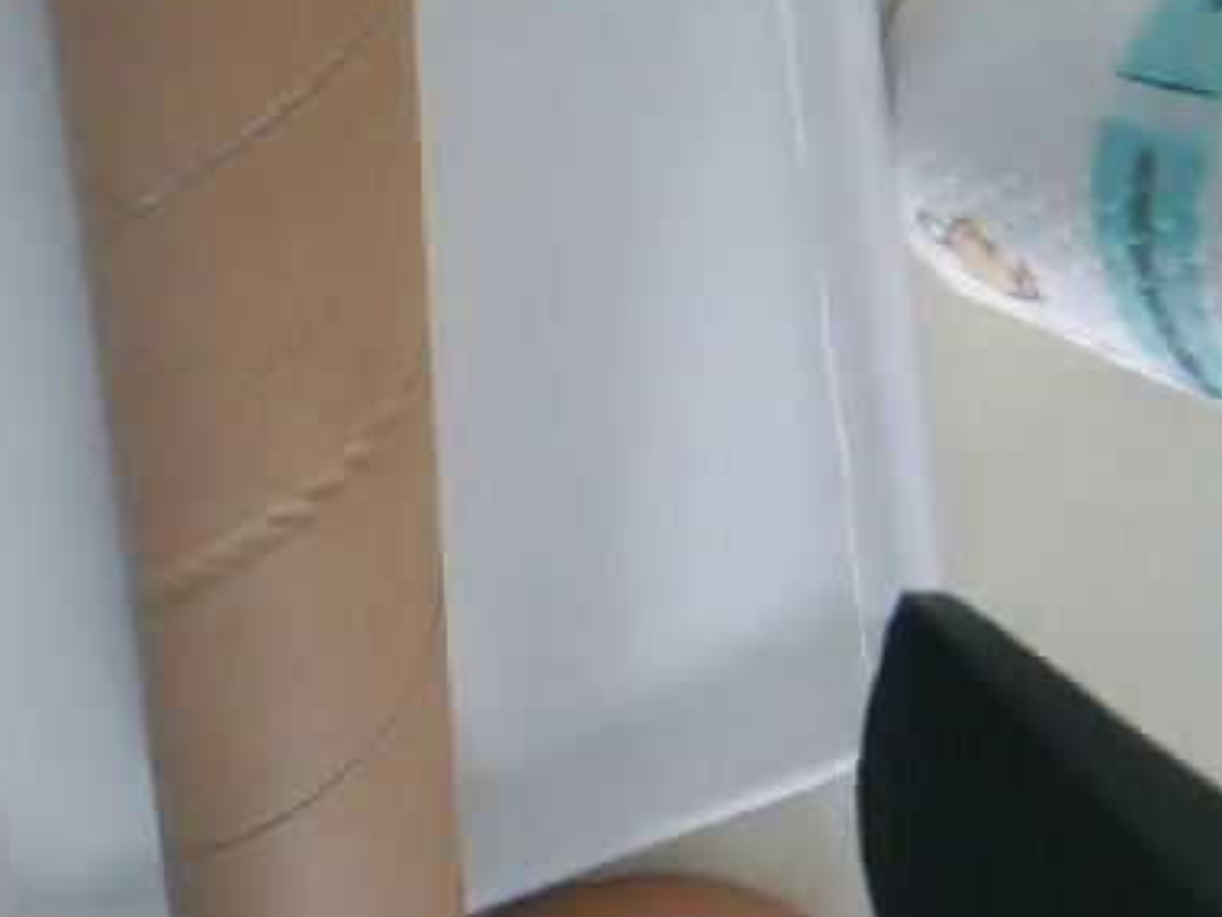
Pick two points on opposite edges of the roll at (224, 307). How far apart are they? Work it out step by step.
True size ≈ 4.6 cm
Opposite edges: (96, 323), (425, 283)
Size in the image = √((425 - 96)² + (323 - 283)²) = 331 px
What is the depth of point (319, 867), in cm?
23.9
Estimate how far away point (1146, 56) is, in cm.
22.3
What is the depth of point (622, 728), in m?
0.302
